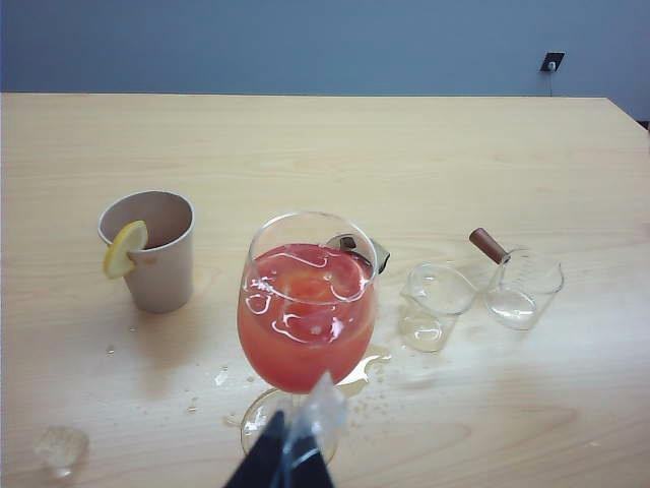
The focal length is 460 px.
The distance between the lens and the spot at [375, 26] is 182 cm.
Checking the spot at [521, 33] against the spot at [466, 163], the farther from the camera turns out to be the spot at [521, 33].
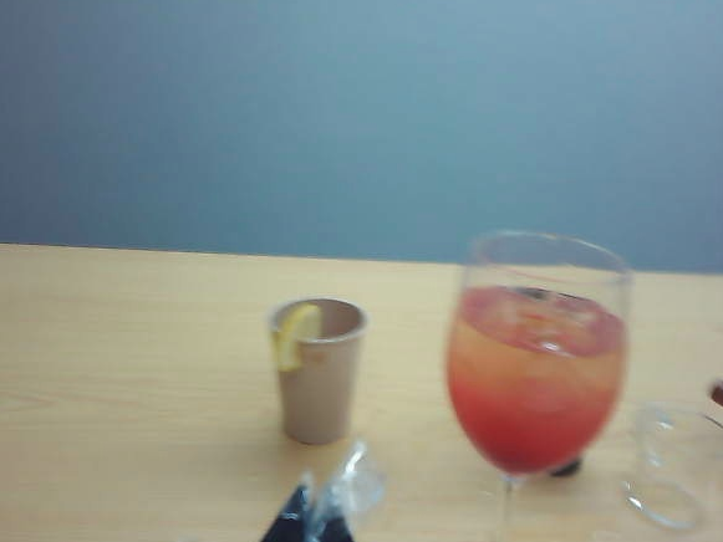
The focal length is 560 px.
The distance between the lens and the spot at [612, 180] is 81 cm.
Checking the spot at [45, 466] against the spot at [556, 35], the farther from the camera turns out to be the spot at [556, 35].
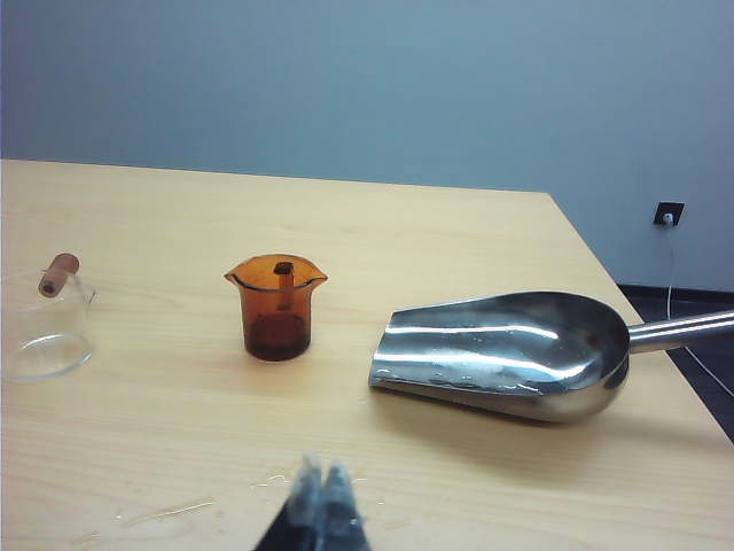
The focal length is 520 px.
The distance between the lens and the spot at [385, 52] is 171 cm.
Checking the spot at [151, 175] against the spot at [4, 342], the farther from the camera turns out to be the spot at [151, 175].
